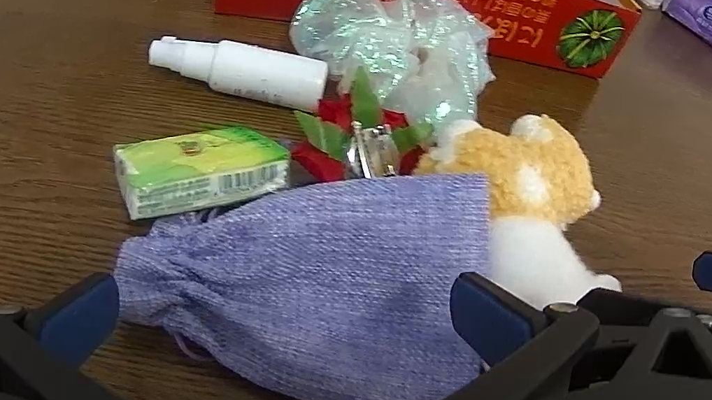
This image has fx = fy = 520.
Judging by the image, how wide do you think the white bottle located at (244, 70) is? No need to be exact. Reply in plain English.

Around 28 mm, I'd say.

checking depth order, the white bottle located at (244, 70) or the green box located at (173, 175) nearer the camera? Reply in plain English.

The closer one is the green box.

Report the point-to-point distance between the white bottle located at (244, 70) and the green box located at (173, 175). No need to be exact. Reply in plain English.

It's about 93 mm.

